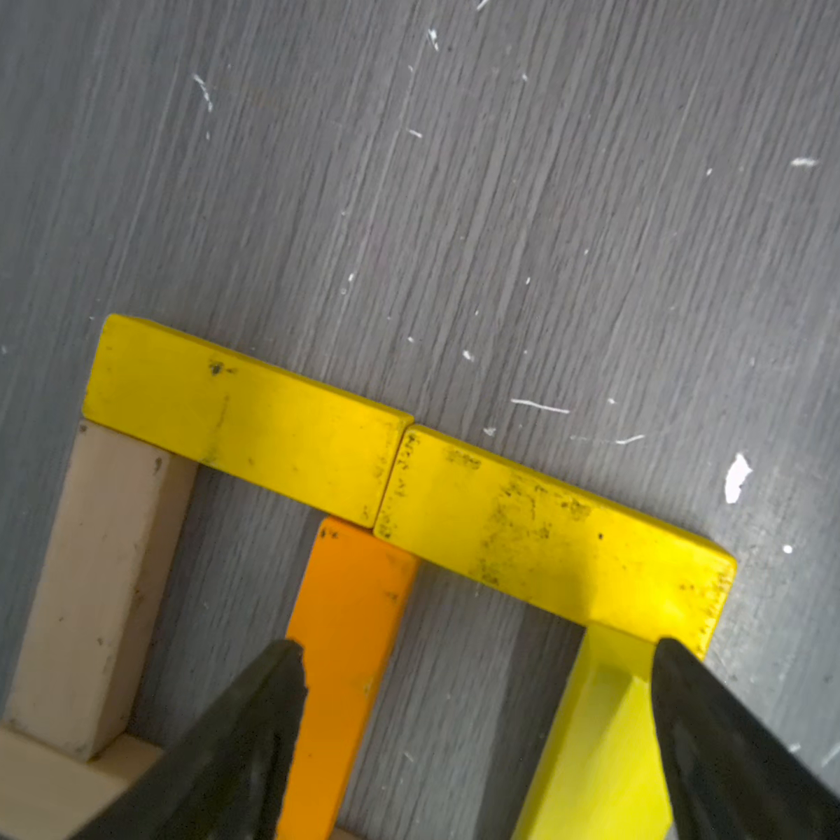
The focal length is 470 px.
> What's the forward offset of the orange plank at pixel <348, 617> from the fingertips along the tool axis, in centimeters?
2.6
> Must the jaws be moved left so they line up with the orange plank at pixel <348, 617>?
Yes.
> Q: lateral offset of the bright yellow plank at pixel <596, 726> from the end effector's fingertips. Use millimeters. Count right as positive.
32
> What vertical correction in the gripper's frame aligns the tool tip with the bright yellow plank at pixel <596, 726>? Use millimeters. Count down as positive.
30
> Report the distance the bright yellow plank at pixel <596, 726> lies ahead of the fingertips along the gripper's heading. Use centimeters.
0.7
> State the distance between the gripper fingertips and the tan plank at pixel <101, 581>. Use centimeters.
10.8
